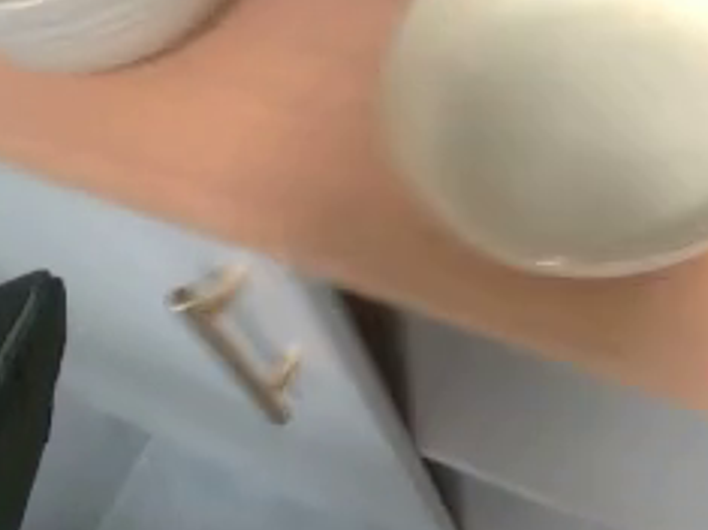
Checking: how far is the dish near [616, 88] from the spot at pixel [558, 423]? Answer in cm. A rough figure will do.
My estimate is 33 cm.
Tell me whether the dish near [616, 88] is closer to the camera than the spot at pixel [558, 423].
Yep
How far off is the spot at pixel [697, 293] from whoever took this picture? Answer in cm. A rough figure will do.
It's about 26 cm away.
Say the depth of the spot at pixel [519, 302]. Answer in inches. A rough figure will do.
Around 11 in.
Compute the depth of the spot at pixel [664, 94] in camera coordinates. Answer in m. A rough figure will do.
About 0.30 m.
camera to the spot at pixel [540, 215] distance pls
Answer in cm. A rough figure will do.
Approximately 29 cm.
